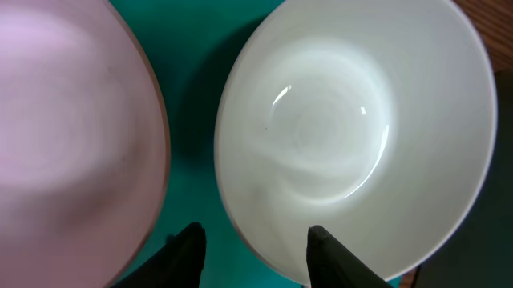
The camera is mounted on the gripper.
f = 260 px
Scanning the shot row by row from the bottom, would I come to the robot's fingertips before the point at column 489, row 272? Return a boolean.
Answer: False.
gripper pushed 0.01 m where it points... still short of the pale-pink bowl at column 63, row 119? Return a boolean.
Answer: true
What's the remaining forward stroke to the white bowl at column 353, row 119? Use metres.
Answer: Still 0.063 m.
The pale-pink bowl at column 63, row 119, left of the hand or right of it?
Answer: My answer: left.
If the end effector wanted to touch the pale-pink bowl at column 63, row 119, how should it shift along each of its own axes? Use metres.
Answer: The gripper should go 0.081 m left, 0.034 m up and 0.031 m forward.
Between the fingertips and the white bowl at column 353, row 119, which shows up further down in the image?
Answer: In the image, the fingertips appear further down.
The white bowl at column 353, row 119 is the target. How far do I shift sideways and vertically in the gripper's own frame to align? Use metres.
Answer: Aligning the claw with the white bowl at column 353, row 119 in the gripper frame takes 0.053 m right and 0.022 m up.
